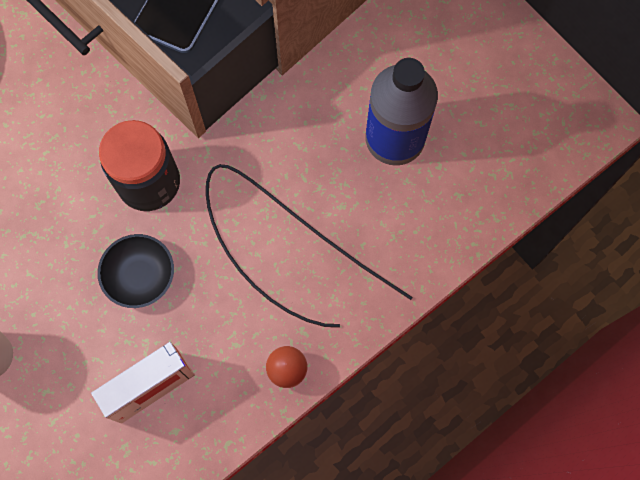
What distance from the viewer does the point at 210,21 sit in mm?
1016

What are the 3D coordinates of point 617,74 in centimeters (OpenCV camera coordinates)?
(33.5, -18.6, 97.5)

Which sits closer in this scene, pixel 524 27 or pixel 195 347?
pixel 195 347

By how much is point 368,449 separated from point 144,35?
87.7 cm

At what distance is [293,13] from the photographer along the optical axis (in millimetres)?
905

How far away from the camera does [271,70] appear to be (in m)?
0.997

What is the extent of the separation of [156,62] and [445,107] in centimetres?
33.6

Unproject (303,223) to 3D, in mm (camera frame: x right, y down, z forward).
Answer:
(-18, -18, 951)

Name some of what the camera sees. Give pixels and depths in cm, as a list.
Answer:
- bowl (135, 271): 93.4 cm

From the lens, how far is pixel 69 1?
963mm

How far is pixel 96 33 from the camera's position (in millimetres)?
933

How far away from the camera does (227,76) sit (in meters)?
0.920

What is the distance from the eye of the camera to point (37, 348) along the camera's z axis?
0.915m

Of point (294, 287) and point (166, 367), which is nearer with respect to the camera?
point (166, 367)

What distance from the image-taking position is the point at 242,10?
3.345ft

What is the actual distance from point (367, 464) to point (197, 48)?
2.616 feet

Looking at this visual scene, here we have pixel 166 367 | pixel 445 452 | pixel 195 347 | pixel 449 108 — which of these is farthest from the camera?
pixel 445 452

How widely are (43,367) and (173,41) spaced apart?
0.393 metres
